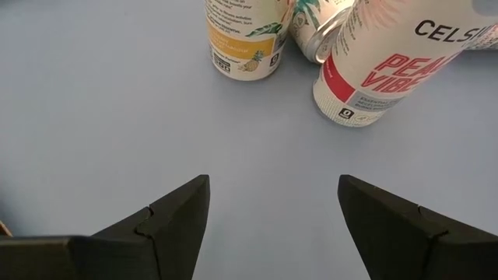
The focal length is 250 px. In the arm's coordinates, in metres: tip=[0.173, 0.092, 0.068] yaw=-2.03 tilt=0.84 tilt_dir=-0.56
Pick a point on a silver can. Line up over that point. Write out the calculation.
Silver can: pixel (319, 16)
Spot straight below the gripper: (256, 217)
Gap right in the image ≈ 0.035 m
Gap up in the image ≈ 0.119 m
Image right, in the arm's axes = (cos(yaw), sin(yaw)) = (cos(-2.03), sin(-2.03)) = (-0.443, -0.896)
Image up, in the arm's axes = (-sin(yaw), cos(yaw)) = (0.896, -0.443)
Move = gap right × image right + gap up × image up = 0.035 × (-0.443, -0.896) + 0.119 × (0.896, -0.443) = (0.091, -0.084) m
Target = tip + move = (0.173, 0.092) + (0.091, -0.084) = (0.264, 0.008) m
Distance to move = √(0.091² + (-0.084)²) = 0.124 m
Already lined up (within 0.02 m)? 0.124 ≥ 0.02, so no
